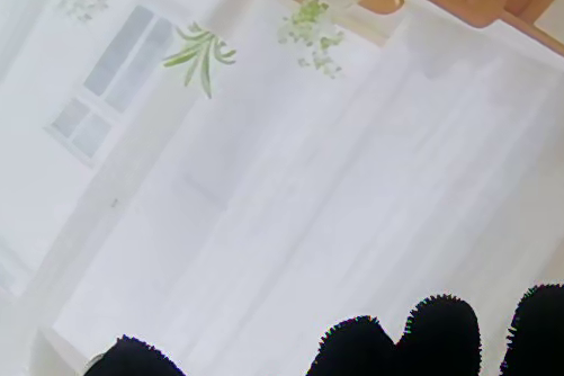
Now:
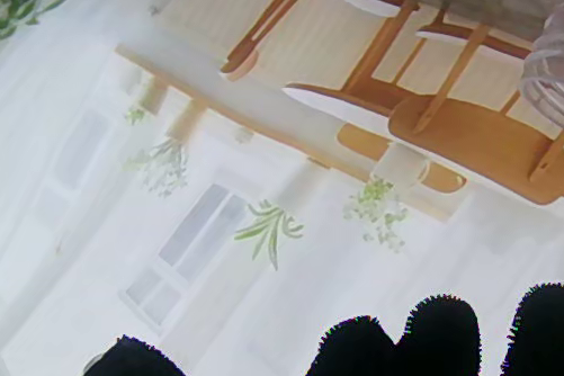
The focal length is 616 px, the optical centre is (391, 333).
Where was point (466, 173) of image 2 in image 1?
out of view
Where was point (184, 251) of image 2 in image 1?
[111, 80]
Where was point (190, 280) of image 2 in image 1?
[120, 111]
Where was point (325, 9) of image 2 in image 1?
out of view
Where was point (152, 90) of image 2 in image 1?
out of view
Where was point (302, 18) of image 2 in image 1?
out of view
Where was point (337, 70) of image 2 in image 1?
out of view
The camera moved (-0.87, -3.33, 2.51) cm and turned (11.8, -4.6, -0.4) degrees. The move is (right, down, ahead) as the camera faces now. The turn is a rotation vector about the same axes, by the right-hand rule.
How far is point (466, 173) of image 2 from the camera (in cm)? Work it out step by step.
Match in image 1: out of view, so can't triangulate
Depth ≈ 50.1 cm
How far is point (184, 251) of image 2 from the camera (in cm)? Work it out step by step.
Match in image 1: (111, 80)
Lens distortion: small
With the camera's turn undone = (111, 80) rotated by (-11.8, 4.6, 0.4) degrees = (184, 222)
Parallax in y = 222 - 251 = -29 px
Pixels from centre = 222 - 333 = -111 px
Depth = (focal length * move down - pixels from centre * move ahead) / parallax = (616 * (-3.33) - (-111) * 2.51) / (-29) = (-2051.28 - (-278.61)) / (-29) = -1772.67 / (-29) = 61.1 cm
